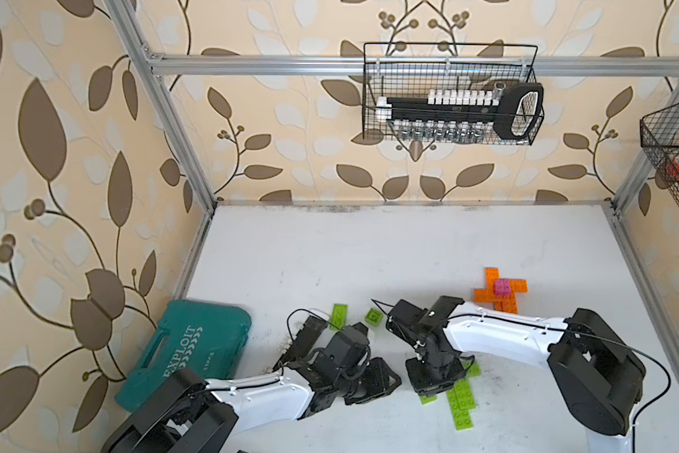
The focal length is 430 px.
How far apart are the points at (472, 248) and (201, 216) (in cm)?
78.3
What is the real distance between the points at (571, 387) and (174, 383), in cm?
44.8
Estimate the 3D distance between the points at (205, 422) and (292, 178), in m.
0.837
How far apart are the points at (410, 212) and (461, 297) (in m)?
0.572
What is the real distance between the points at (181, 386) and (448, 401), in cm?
55.8
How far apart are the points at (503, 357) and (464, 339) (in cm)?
6.0
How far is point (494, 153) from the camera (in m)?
1.135
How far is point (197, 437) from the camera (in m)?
0.445
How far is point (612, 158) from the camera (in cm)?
113.9
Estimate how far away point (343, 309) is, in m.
1.011
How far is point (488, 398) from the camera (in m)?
0.882
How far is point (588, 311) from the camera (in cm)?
53.3
